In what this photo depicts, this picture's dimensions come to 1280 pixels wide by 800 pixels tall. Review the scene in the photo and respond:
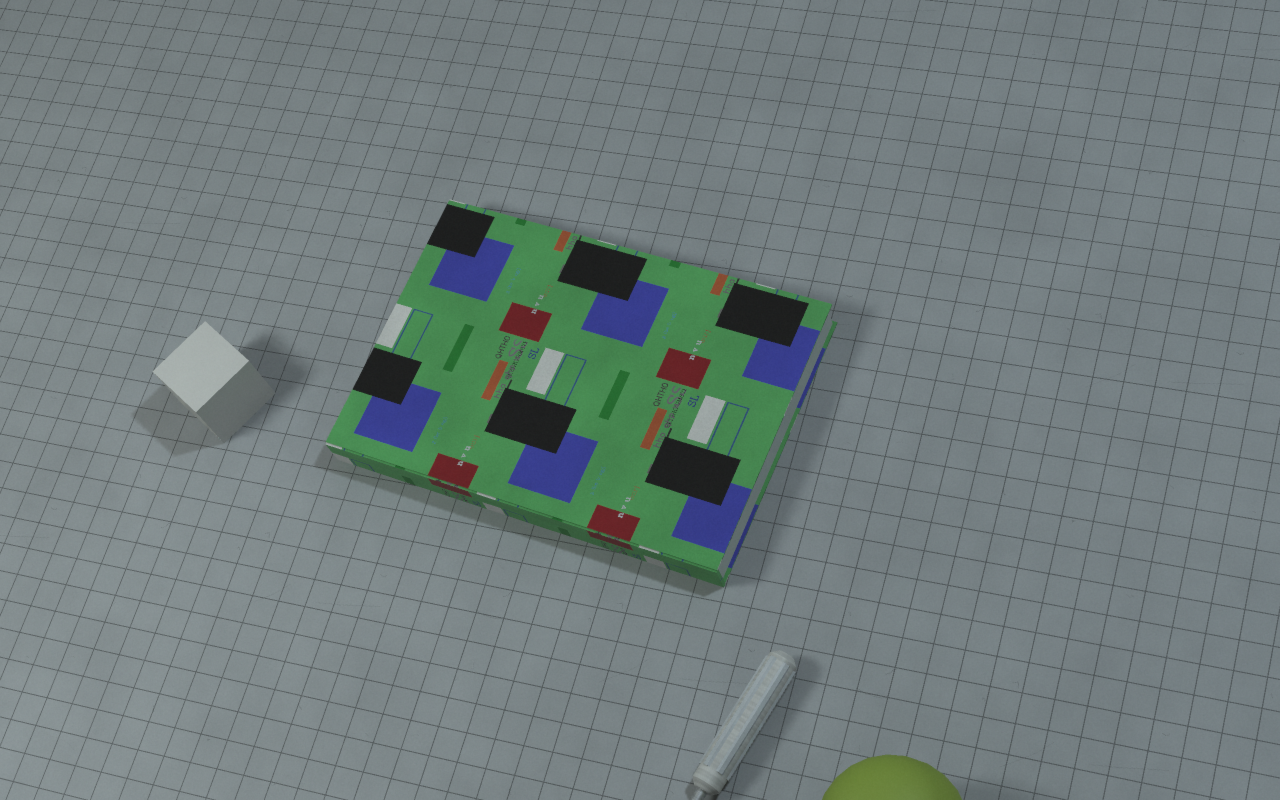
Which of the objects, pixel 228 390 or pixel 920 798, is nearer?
pixel 920 798

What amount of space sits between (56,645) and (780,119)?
0.47 metres

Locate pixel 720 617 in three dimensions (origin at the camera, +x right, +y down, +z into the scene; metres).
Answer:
(0.039, 0.105, 1.048)

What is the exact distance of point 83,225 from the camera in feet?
4.07

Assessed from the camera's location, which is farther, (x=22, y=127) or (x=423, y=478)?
(x=22, y=127)

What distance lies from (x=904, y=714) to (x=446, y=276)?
1.106 feet

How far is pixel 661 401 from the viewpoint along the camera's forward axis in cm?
108.4

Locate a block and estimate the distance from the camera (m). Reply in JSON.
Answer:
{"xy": [214, 382], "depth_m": 1.126}

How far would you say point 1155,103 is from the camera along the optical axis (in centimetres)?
112.1

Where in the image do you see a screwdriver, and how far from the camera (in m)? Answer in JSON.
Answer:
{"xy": [743, 724], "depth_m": 1.006}

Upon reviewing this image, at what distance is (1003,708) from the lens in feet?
3.27

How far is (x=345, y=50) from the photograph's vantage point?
1255 millimetres

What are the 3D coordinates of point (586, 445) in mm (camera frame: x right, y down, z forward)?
(-27, 23, 1082)

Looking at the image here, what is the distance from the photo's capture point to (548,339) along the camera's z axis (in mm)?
1115

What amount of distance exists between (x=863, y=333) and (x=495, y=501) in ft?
0.67

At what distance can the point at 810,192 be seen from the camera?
1.14 metres

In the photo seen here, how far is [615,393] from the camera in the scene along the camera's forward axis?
1092 mm

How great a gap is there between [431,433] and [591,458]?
8.7 cm

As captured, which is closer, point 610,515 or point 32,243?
point 610,515
